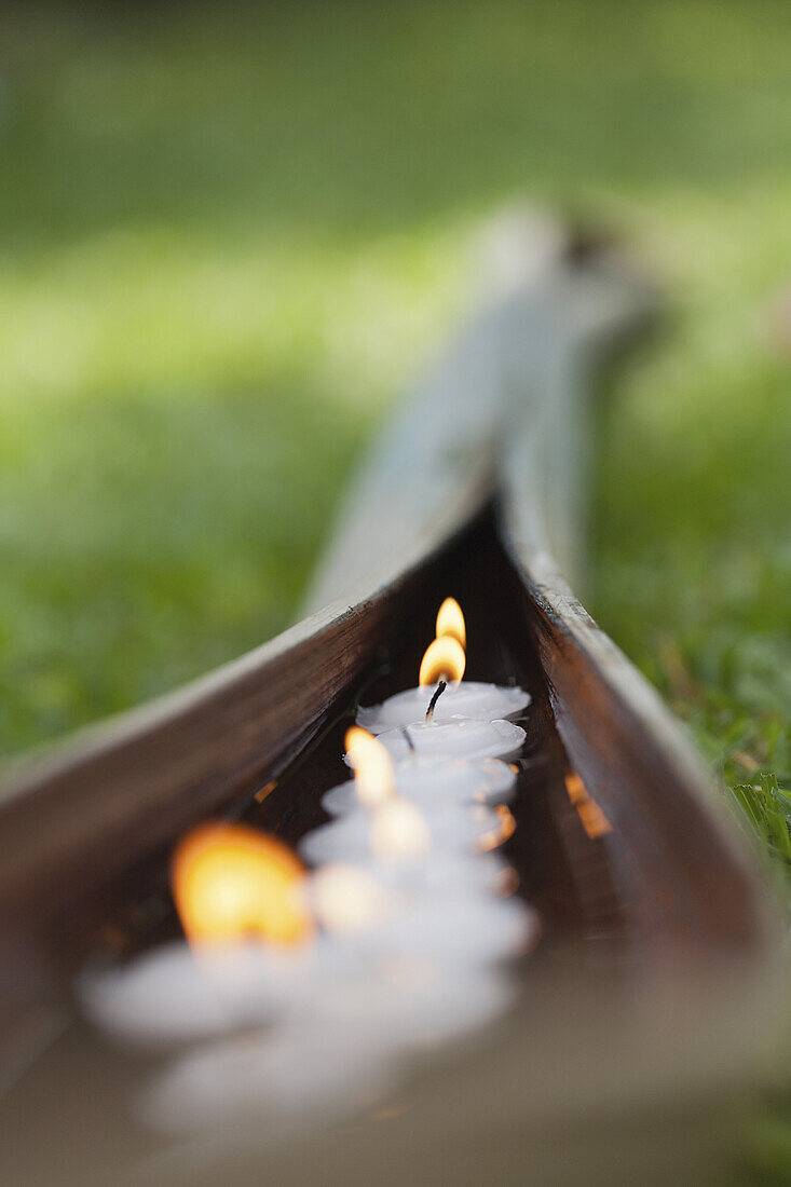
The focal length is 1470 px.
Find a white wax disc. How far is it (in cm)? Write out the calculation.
Pixel: (264, 1080)
Opposite edges: (139, 1102), (386, 1061)
Span in the image = √((386 - 139)² + (1102 - 1061)²) = 250 px
Actual span ≈ 4.2 cm
Depth = focal length × actual span / span in the image = 1470 × 4.2 / 250 = 24.7 cm
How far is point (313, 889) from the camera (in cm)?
29.1
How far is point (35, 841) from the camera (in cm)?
26.8
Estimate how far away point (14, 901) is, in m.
0.264
